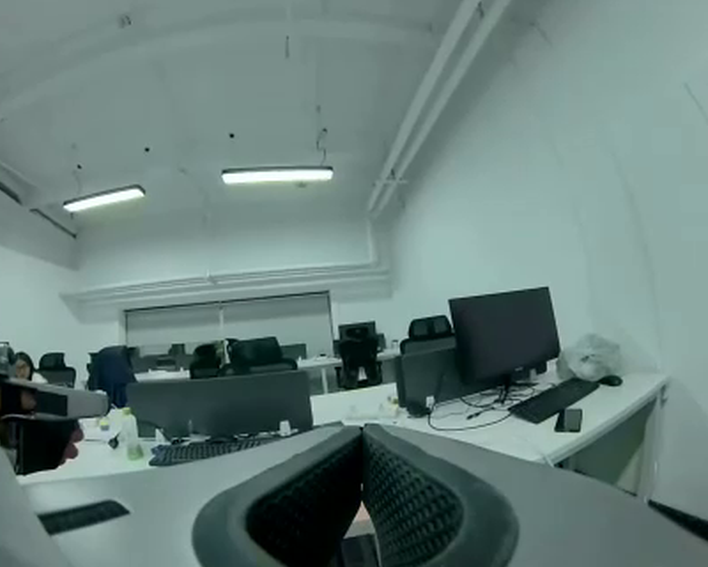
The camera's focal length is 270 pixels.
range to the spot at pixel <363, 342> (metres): 3.18
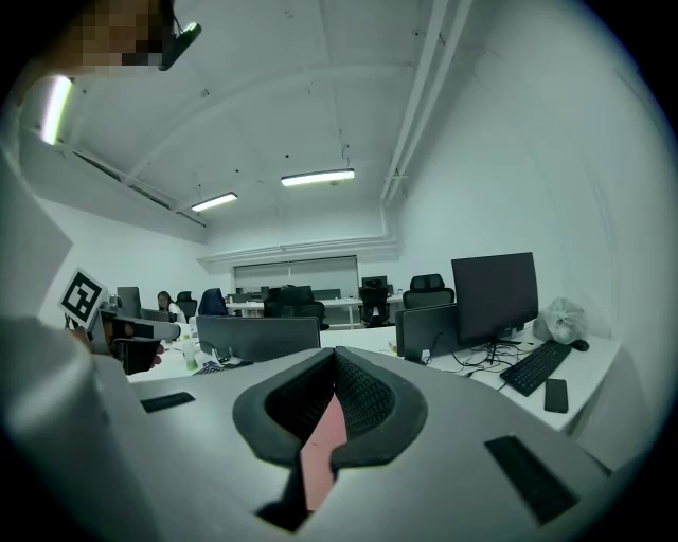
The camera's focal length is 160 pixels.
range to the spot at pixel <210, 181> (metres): 2.55
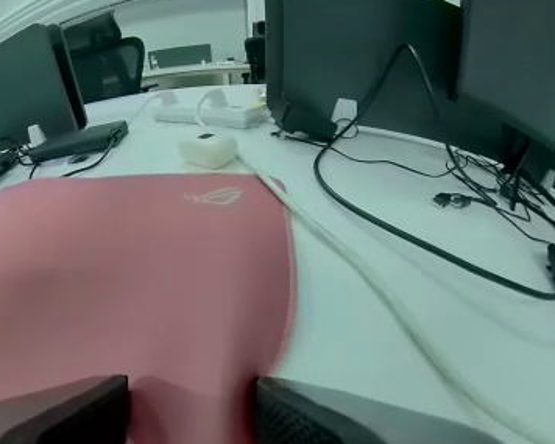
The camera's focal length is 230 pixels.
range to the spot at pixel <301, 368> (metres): 0.11
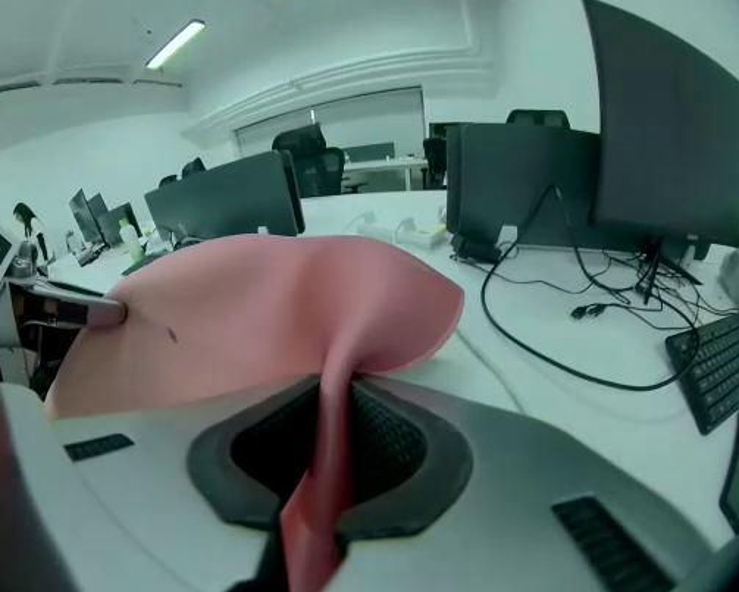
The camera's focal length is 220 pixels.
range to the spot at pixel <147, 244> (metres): 0.73
